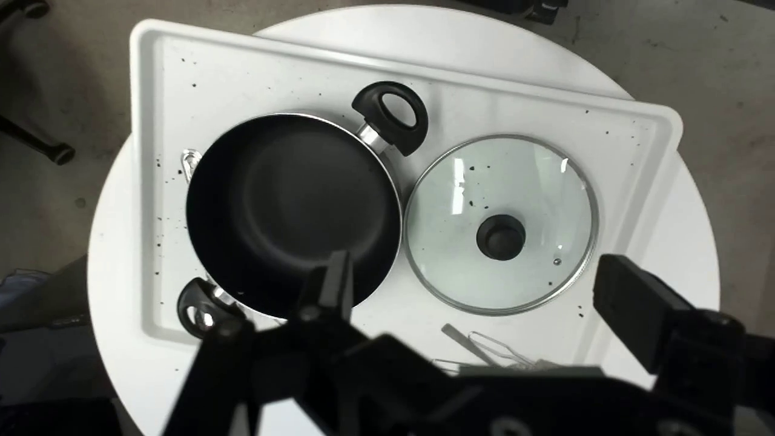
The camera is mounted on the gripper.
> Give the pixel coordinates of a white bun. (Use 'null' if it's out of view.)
null
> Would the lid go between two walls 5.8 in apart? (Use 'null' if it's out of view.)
no
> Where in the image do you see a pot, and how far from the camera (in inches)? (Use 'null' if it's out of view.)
(303,188), 24 in
